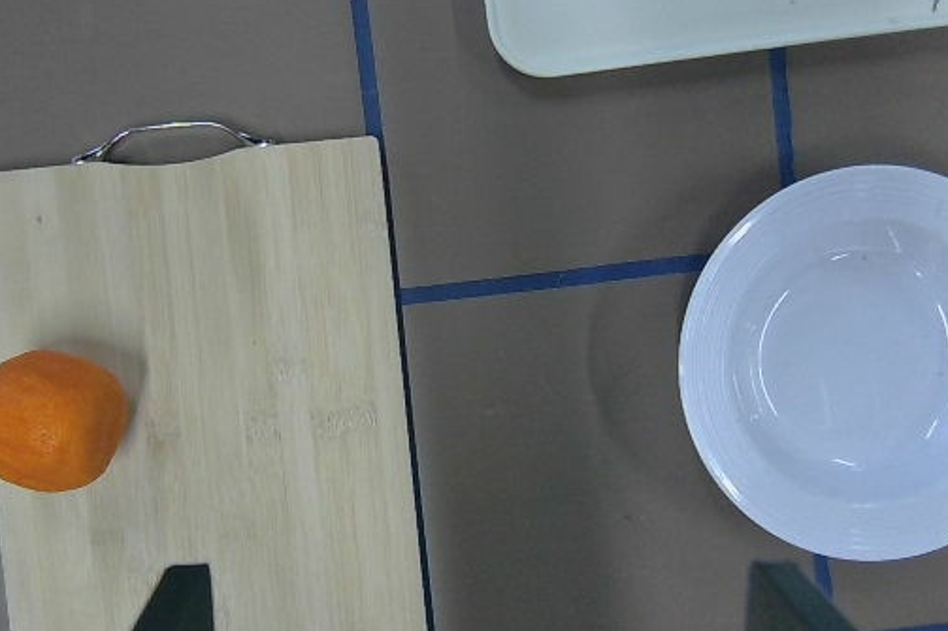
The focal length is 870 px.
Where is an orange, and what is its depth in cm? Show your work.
Location: (53, 420)
Endpoints: (27, 489), (72, 355)
Size in the image = √((72 - 27)² + (489 - 355)²) = 141 px
Actual size ≈ 7.2 cm
Distance = focal length × actual size / size in the image = 870 × 7.2 / 141 = 44.4 cm
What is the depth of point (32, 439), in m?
0.44
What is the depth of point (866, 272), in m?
0.51
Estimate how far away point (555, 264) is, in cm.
51.6
